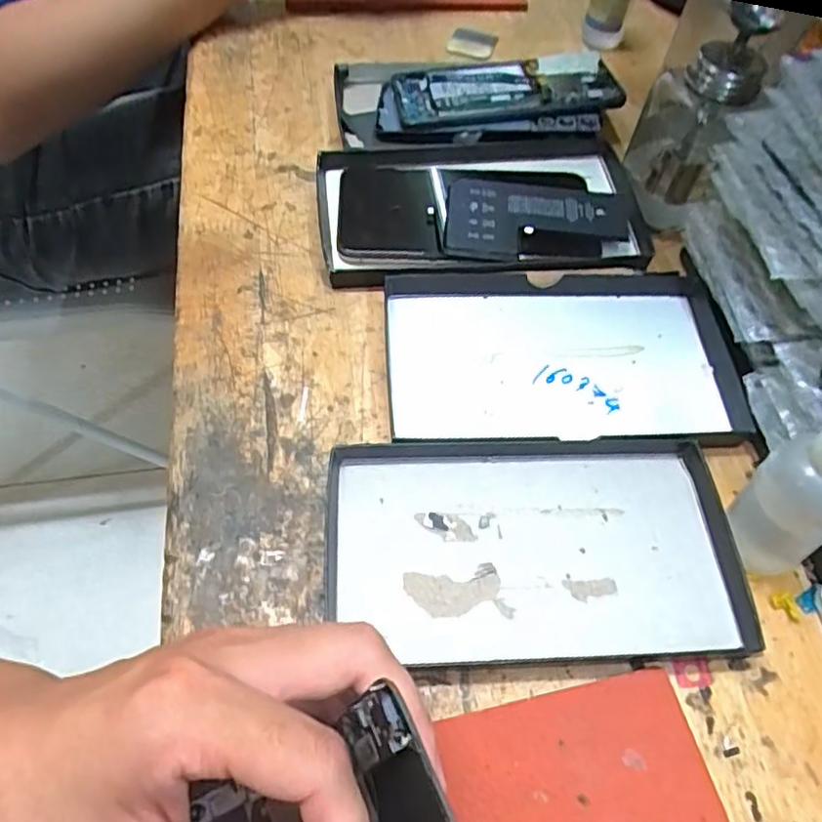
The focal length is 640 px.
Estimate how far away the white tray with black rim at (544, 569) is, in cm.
28.2
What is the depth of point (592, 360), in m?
0.324
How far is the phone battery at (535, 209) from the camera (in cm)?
36.9
